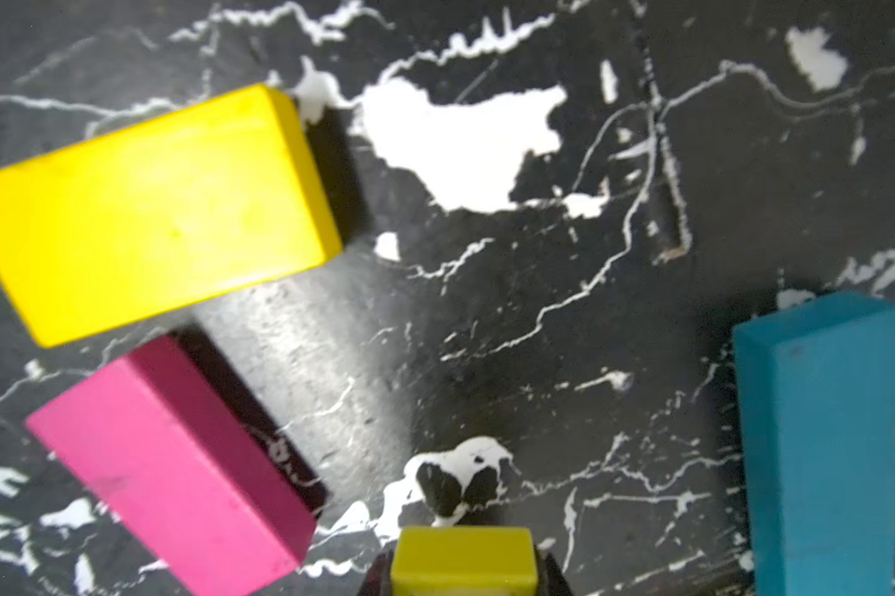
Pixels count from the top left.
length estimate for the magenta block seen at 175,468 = 0.06 m.
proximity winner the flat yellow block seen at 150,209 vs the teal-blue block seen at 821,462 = The flat yellow block.
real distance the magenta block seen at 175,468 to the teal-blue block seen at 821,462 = 0.15 m.
